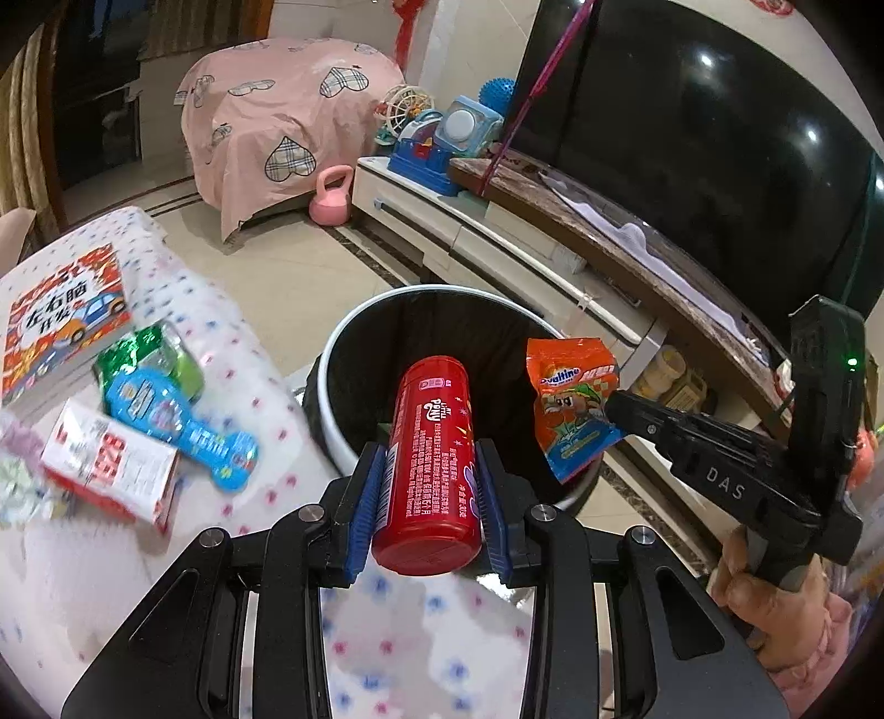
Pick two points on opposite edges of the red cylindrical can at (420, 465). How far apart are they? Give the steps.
Physical span ≈ 2.6 cm
Opposite edges: (387, 465), (475, 465)
Span in the image = 475 − 387 = 88 px
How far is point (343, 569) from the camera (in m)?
0.061
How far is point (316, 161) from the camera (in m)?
1.109
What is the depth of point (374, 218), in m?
1.283
